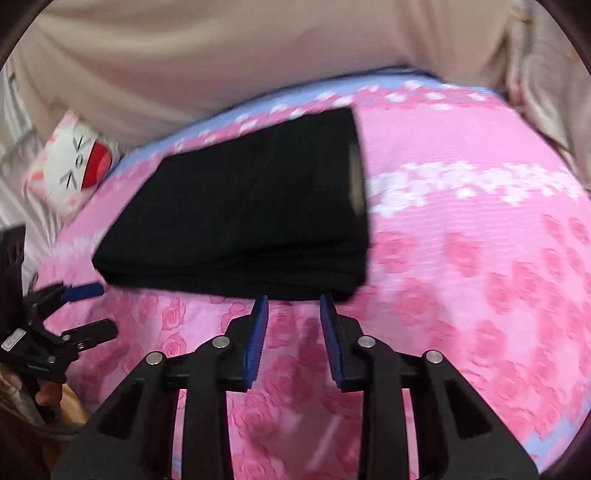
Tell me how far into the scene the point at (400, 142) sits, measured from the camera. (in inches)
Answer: Roughly 8.1 inches
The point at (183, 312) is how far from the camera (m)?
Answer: Roughly 0.143 metres
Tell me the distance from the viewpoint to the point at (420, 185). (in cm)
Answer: Roughly 15.9 centimetres
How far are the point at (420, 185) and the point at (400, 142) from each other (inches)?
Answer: Roughly 3.0 inches
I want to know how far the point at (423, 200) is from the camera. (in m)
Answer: Roughly 0.150 metres
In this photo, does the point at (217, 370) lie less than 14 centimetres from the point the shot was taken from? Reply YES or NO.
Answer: YES
